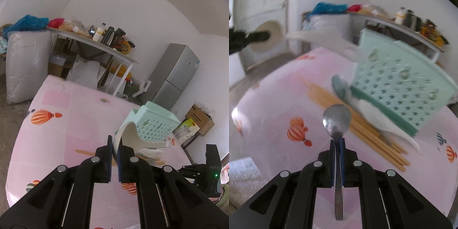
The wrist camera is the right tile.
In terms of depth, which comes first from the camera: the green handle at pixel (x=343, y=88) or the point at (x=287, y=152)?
The point at (x=287, y=152)
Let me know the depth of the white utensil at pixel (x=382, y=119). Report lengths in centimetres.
20.5 cm
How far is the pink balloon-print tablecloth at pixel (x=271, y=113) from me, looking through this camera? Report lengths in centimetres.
17.8 cm
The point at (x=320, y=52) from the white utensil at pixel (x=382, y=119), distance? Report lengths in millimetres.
361 mm
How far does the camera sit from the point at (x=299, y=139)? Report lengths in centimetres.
16.2 cm
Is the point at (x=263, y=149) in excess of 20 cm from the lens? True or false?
False
